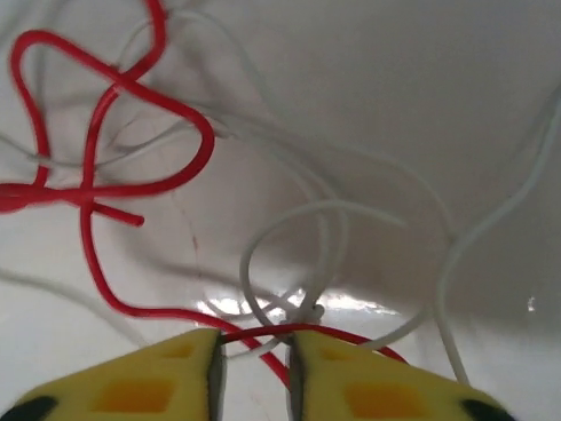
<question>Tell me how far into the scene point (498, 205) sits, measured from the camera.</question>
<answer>92 mm</answer>
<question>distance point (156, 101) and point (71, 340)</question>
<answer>86 mm</answer>
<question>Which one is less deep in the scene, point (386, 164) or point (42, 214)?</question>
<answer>point (386, 164)</answer>
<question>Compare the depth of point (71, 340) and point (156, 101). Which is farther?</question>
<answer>point (71, 340)</answer>
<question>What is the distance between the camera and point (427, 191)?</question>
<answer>95 mm</answer>
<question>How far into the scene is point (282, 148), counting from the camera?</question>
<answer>101 mm</answer>
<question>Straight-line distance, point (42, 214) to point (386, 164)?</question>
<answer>98 mm</answer>
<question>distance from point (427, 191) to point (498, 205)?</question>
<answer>14 mm</answer>
